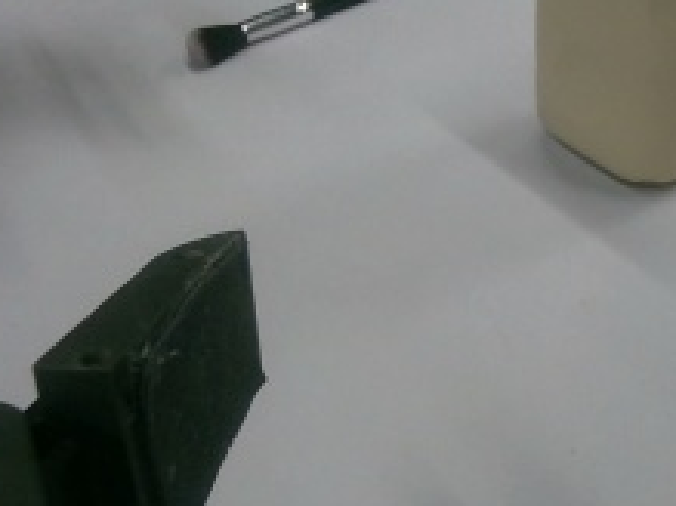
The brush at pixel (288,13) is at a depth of 16.9 in.
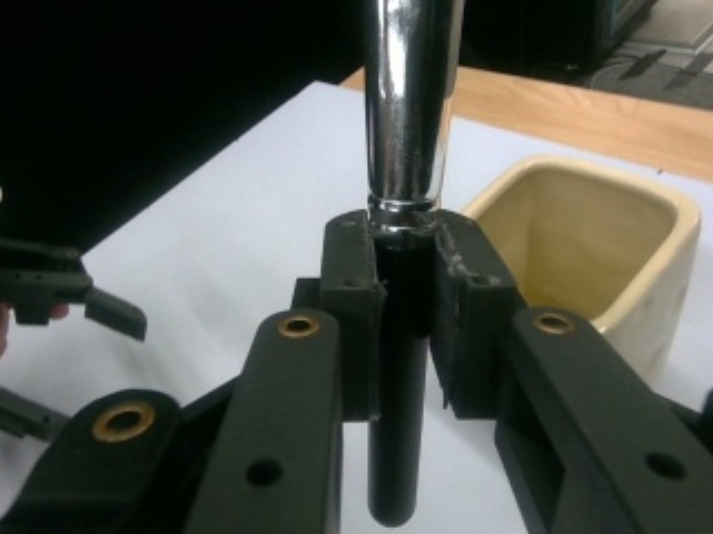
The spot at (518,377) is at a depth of 2.8 in.
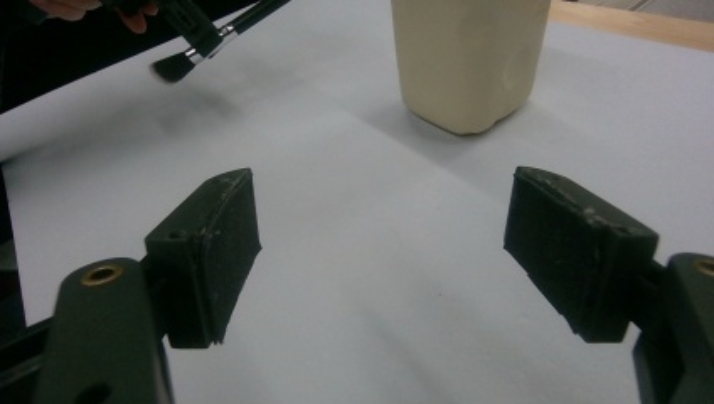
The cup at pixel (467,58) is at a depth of 8.8 in.
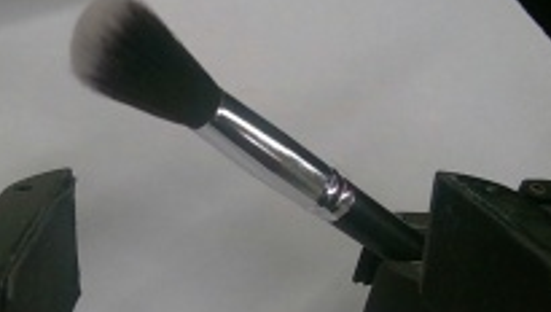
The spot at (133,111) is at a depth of 8.5 in.
